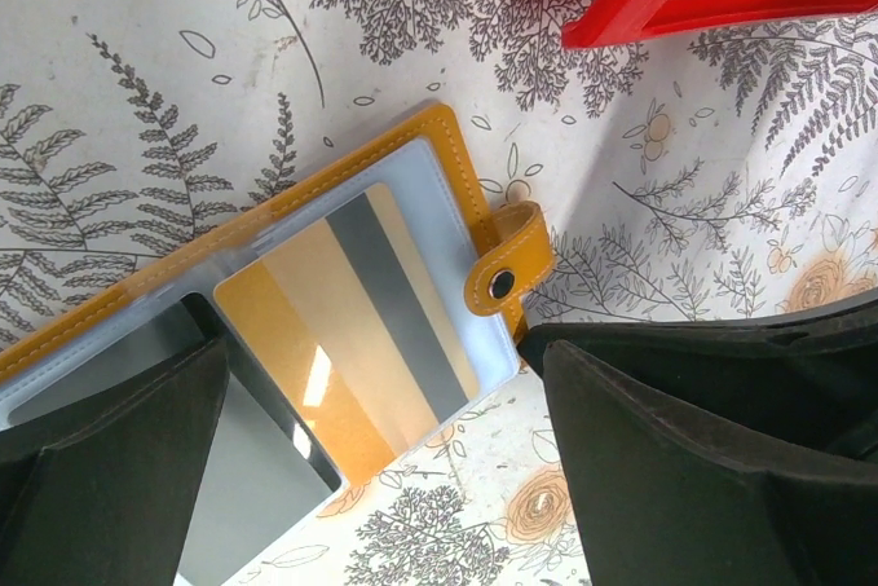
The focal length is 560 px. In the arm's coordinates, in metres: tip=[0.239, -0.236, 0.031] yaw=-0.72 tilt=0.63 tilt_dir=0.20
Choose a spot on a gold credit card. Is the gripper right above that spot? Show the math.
Gold credit card: pixel (332, 308)
Going straight down, the gripper lands at: (366, 328)
Offset right in the picture ≈ -0.010 m
Offset up in the picture ≈ 0.008 m
Picture right, in the arm's axes = (cos(yaw), sin(yaw)) = (cos(-0.72), sin(-0.72)) = (0.752, -0.659)
Picture up, in the arm's axes = (-sin(yaw), cos(yaw)) = (0.659, 0.752)
Move = offset right × picture right + offset up × picture up = -0.010 × (0.752, -0.659) + 0.008 × (0.659, 0.752) = (-0.002, 0.013) m
Goal = tip + move = (0.239, -0.236) + (-0.002, 0.013) = (0.237, -0.223) m
Distance to move = √((-0.002)² + 0.013²) = 0.013 m
Lined up (within 0.02 m)? 0.013 < 0.02, so yes
